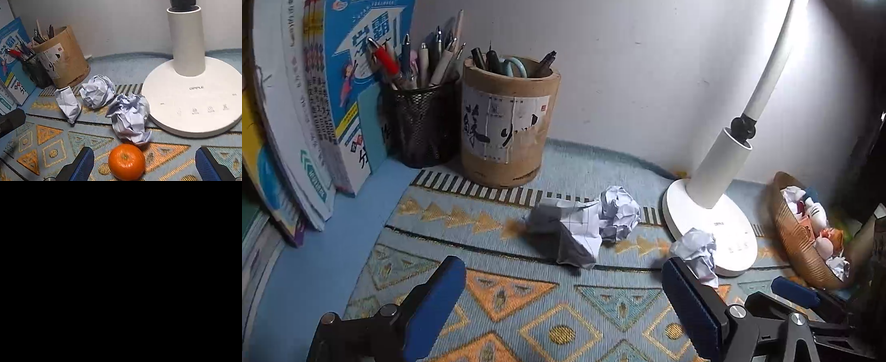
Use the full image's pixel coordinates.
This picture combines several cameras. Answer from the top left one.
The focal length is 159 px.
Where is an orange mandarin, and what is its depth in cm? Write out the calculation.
Position in the image: (126, 162)
Opposite edges: (107, 162), (145, 162)
Size in the image = 145 − 107 = 38 px
Physical size ≈ 3.9 cm
Depth = focal length × physical size / size in the image = 159 × 3.9 / 38 = 16.3 cm
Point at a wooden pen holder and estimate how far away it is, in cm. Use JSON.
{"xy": [63, 58], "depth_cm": 27.8}
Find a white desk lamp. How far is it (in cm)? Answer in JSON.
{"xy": [194, 92], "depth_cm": 20.8}
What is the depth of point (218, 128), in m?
0.164
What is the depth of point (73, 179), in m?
0.076
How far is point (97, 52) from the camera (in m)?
0.346
